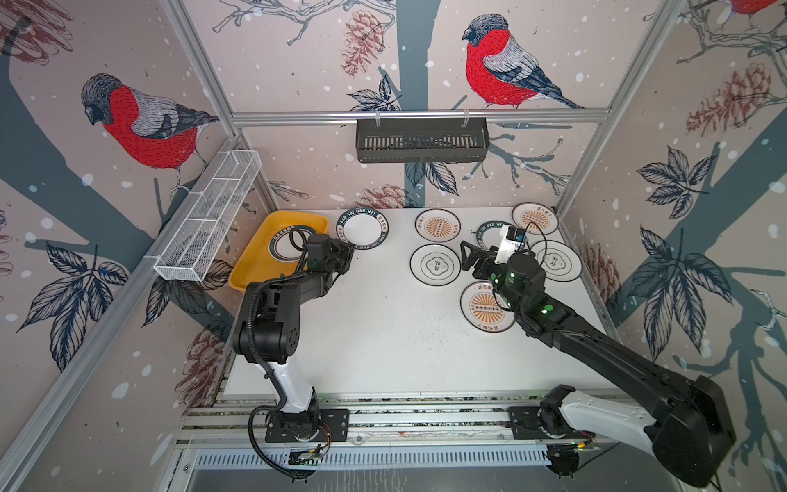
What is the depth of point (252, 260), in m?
1.034
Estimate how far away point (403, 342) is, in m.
0.884
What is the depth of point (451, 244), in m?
1.107
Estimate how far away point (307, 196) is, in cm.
121.3
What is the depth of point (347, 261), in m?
0.901
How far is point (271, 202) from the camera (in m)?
1.196
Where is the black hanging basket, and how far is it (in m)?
(398, 143), 1.072 m
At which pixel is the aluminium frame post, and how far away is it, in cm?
(247, 144), 101.2 cm
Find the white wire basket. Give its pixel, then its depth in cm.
(195, 240), 73.5 cm
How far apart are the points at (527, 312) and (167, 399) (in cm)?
88.3
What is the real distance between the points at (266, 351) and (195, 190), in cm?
52.8
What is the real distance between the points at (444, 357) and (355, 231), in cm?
49.1
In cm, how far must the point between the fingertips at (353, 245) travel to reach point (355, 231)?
5.9
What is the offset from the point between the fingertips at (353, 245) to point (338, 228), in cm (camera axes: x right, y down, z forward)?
-5.5, -5.5, 2.2
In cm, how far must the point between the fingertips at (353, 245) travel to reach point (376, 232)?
9.0
